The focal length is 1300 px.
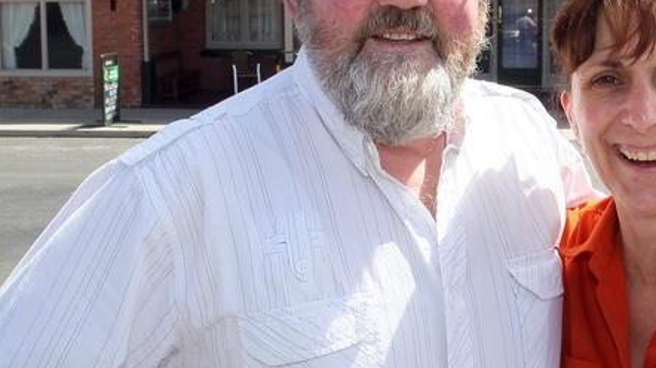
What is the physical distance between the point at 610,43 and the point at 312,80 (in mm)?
548

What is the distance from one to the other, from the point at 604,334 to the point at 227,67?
2439 cm

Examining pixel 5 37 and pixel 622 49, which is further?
pixel 5 37

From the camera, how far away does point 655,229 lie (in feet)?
7.93

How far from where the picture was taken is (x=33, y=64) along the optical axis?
2473cm

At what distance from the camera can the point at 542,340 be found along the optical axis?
236 cm

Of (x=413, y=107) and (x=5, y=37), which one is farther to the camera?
(x=5, y=37)

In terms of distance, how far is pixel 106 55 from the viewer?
21348 millimetres

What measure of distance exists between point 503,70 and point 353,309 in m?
23.3

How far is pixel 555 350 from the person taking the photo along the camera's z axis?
241 centimetres

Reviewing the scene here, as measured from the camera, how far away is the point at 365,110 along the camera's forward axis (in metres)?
2.28

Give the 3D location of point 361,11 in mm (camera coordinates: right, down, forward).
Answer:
(61, -309, 2351)

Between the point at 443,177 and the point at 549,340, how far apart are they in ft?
1.20

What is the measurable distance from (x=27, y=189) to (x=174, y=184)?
1110 cm

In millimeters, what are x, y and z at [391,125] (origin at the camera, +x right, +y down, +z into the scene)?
(111, -103, 2288)

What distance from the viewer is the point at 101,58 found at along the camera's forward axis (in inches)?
878

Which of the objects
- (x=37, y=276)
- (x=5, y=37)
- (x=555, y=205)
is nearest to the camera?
(x=37, y=276)

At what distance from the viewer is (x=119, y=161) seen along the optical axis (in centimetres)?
212

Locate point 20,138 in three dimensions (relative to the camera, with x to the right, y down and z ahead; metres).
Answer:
(-4.48, -0.66, 19.91)

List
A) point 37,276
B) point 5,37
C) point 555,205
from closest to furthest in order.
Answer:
point 37,276 < point 555,205 < point 5,37

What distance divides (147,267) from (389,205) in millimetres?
427

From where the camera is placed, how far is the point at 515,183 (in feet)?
8.25
